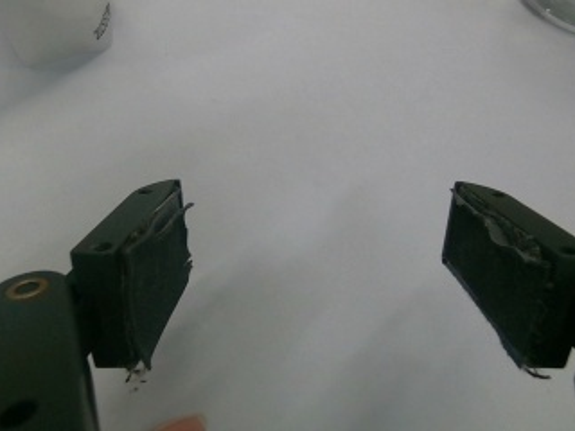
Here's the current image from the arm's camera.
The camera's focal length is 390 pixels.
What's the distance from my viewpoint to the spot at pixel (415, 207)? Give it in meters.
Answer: 0.155 meters.
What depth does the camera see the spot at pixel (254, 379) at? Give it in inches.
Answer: 4.5 inches.
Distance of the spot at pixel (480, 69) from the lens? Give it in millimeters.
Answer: 204 millimeters.
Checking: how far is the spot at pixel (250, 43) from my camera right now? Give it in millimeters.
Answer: 188 millimeters.
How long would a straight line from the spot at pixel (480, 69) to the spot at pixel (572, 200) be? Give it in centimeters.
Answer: 8.2 centimeters.
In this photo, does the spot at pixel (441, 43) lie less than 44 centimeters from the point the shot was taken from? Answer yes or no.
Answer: Yes.
